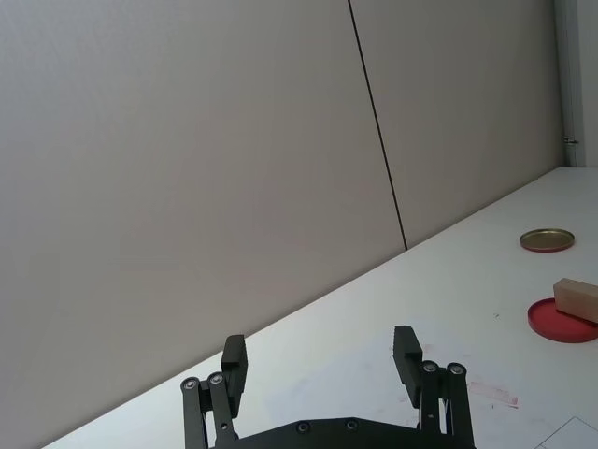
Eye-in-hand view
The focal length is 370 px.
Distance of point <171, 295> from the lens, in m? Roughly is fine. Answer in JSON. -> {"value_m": 0.48}
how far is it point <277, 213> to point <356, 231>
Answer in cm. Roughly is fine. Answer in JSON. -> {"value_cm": 14}
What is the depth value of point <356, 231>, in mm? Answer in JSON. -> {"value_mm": 587}
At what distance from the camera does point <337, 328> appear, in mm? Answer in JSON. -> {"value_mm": 471}
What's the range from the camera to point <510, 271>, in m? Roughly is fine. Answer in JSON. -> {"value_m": 0.48}
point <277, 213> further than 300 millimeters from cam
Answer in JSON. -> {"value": true}
